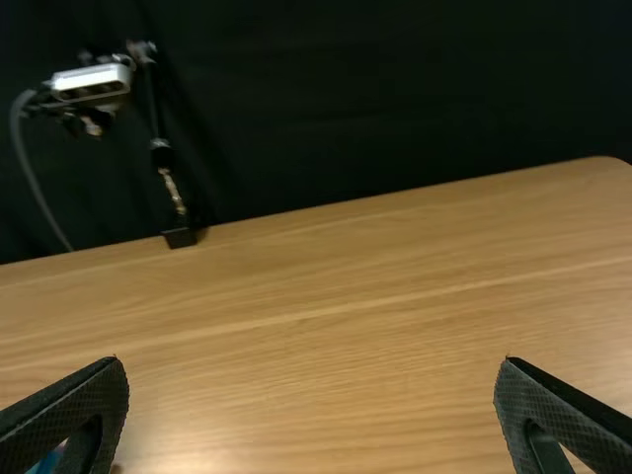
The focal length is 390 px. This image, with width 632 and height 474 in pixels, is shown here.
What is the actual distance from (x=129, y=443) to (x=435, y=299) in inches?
13.43

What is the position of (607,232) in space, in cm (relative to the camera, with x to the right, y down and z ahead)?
(36.3, -0.8, 46.2)

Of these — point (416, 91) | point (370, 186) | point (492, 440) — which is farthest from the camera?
point (370, 186)

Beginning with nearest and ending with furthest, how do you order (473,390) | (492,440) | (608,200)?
(492,440) < (473,390) < (608,200)

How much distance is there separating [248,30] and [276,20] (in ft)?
0.146

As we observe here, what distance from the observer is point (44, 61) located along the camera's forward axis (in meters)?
0.601

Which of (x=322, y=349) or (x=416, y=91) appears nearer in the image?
(x=322, y=349)

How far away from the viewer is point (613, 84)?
0.609 meters

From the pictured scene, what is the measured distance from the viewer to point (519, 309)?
0.395 metres

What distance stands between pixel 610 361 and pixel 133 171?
2.347 ft

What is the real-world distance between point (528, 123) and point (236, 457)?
2.176 feet

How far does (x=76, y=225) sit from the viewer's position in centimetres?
74.7

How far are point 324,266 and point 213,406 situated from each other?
0.719ft

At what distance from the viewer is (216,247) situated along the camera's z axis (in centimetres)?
59.0

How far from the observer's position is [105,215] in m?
0.736

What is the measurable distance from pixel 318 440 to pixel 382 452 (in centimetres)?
5.4

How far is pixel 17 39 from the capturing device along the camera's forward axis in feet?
1.921

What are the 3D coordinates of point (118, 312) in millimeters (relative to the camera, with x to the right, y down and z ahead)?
(-255, 99, 510)

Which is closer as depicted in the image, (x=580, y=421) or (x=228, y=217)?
(x=580, y=421)

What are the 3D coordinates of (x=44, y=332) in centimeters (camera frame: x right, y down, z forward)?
(-35.3, 12.5, 50.5)

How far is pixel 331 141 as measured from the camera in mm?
672

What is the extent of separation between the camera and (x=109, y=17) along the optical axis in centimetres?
56.4
